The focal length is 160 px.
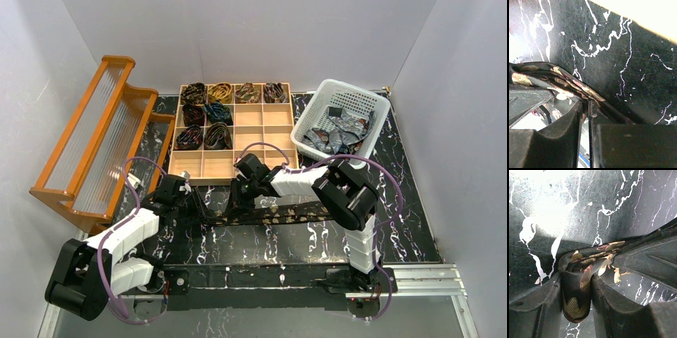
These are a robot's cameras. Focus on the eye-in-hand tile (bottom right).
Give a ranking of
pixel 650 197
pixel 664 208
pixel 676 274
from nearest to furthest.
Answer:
pixel 676 274 < pixel 650 197 < pixel 664 208

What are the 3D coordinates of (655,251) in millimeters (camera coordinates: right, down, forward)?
(58, -3, 154)

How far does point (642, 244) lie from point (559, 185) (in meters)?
0.093

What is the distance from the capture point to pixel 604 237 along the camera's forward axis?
0.168 meters

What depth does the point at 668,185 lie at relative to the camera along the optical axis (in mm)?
193

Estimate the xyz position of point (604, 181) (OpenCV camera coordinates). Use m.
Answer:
(0.010, -0.062, 0.137)

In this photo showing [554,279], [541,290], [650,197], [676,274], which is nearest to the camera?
[541,290]

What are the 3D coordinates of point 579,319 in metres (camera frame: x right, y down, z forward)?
(-0.011, 0.052, 0.125)

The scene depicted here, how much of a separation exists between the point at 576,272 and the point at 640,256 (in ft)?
0.233

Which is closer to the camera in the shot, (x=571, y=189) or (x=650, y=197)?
(x=571, y=189)

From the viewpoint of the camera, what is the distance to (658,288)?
32.7 cm

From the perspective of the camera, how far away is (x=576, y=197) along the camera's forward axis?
12.7 centimetres

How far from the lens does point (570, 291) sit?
4.74 inches

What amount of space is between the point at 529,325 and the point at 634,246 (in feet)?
0.435

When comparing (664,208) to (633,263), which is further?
(664,208)

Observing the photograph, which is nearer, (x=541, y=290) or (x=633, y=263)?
(x=541, y=290)

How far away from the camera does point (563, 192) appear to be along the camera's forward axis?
0.119 metres

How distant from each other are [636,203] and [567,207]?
8.4cm

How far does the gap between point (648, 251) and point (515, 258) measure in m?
0.118

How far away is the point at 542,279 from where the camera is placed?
142 millimetres

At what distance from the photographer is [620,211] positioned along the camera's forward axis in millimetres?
164

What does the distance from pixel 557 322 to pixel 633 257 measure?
0.093 meters

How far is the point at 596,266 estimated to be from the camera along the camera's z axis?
0.135 metres
